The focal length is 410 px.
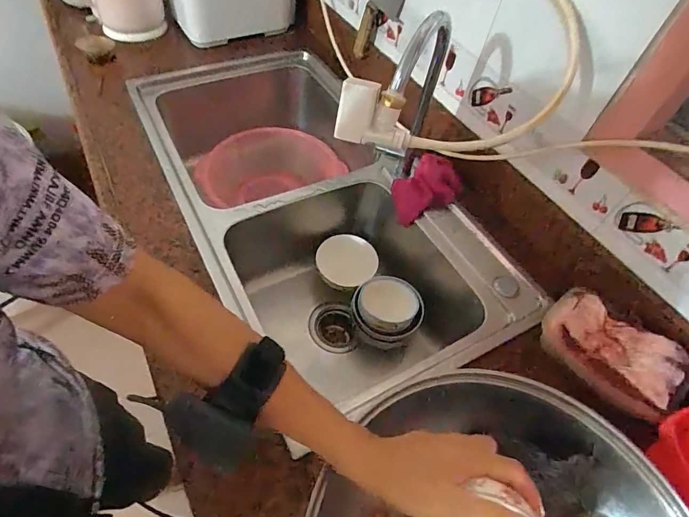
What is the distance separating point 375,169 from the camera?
0.757 meters

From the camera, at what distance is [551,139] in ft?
1.933

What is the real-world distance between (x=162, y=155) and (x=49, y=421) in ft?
1.574

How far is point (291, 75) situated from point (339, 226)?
1.291 ft

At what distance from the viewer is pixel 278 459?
444 mm

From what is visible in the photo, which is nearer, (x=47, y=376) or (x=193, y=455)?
(x=47, y=376)

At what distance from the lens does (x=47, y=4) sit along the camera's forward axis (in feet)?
2.976

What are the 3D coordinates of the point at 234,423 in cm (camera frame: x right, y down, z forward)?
(-12.4, 18.4, 45.1)

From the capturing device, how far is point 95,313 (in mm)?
295

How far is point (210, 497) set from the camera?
420 millimetres

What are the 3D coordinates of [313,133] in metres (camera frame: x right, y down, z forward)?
(-0.079, -0.305, 0.993)

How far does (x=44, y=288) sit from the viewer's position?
0.245 m

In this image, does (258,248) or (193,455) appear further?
(258,248)

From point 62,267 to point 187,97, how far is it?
911 millimetres

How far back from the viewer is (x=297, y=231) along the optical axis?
30.23 inches

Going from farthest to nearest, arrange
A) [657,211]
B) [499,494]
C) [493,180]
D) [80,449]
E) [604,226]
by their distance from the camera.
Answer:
[493,180], [604,226], [657,211], [80,449], [499,494]

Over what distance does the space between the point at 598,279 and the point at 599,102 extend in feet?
0.774

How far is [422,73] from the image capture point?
2.513 ft

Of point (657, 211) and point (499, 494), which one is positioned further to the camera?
point (657, 211)

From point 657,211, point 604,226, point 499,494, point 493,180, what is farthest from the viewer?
point 493,180

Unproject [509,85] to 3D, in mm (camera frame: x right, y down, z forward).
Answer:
(241, -256, 616)

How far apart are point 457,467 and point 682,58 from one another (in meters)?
0.482

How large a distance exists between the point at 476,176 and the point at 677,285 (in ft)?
1.029
